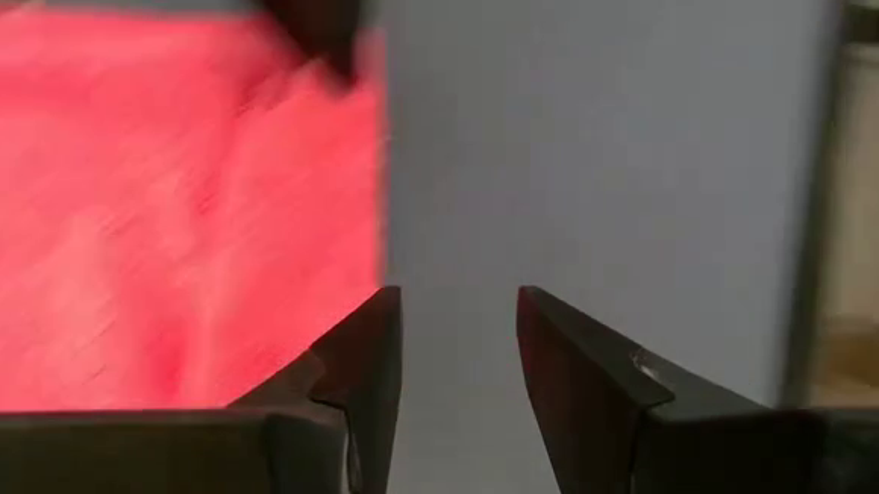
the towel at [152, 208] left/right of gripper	left
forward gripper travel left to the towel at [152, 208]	69 millimetres
